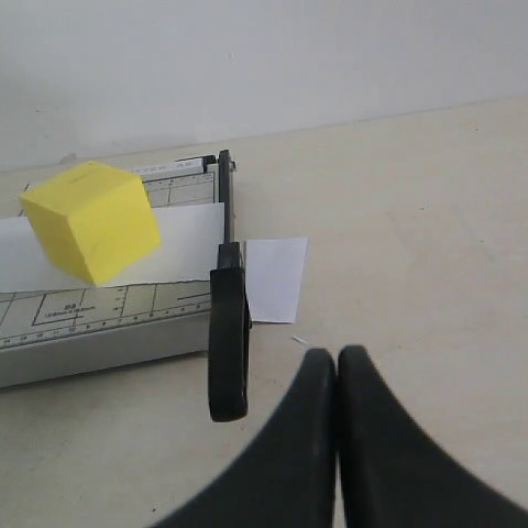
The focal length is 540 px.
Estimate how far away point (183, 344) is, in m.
0.370
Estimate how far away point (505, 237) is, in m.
0.465
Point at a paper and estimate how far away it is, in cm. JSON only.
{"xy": [17, 264], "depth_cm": 42.5}
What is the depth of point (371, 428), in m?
0.083
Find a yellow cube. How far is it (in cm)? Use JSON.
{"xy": [91, 219], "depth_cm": 37.4}
